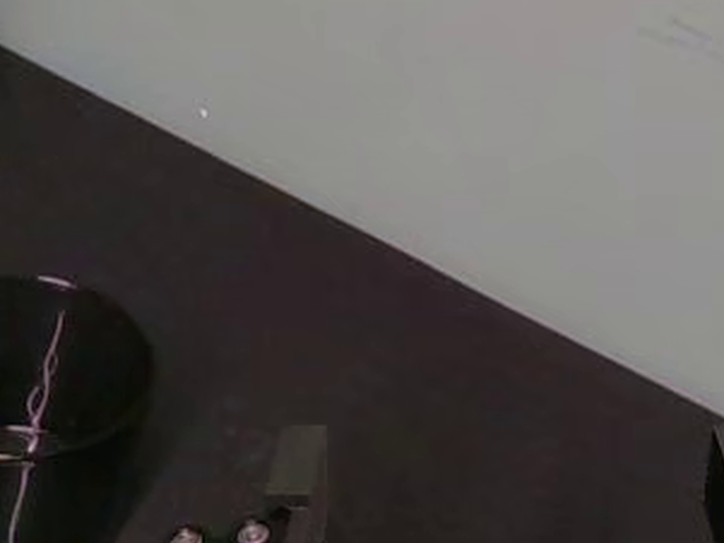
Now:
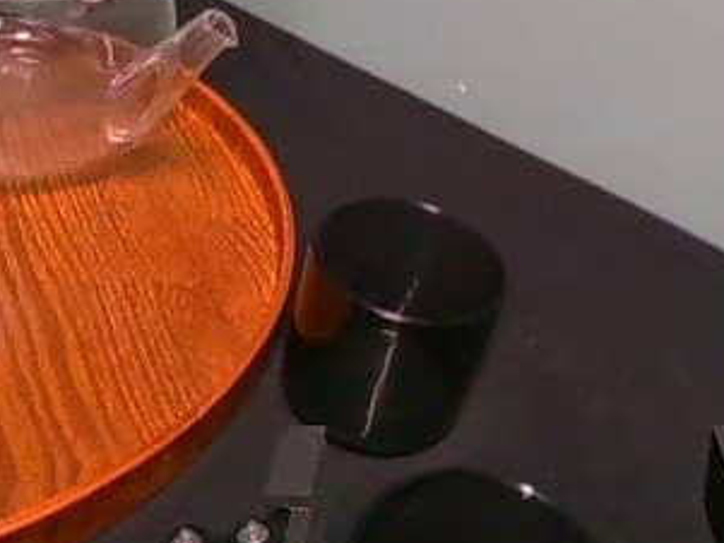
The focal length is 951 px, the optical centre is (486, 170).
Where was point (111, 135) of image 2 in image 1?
out of view
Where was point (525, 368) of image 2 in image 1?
[214, 469]
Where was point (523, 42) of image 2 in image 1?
[264, 61]
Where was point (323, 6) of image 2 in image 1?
[38, 14]
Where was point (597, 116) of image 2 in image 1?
[349, 147]
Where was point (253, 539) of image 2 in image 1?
on the gripper
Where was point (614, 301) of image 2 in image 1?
[345, 371]
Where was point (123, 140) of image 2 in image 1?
out of view
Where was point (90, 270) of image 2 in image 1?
out of view
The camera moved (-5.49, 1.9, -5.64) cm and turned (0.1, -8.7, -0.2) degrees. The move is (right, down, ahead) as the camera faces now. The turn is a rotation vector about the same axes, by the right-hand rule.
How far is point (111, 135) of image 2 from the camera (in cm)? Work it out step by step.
In image 1: out of view, so can't triangulate
Depth by eye ~ 36.4 cm
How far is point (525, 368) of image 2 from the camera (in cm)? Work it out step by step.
In image 1: (214, 469)
Lens distortion: small
Corrected for the turn = (214, 469) rotated by (-0.1, 8.7, 0.2) degrees = (364, 461)
Disparity in x = 364 - 525 = -161 px
Pixels from centre = 364 - 486 = -122 px
Depth = (focal length * move right - pixels from centre * move ahead) / disparity = (951 * (-5.49) - (-122) * (-5.64)) / (-161) = (-5220.99 - 688.08) / (-161) = -5909.07 / (-161) = 36.7 cm
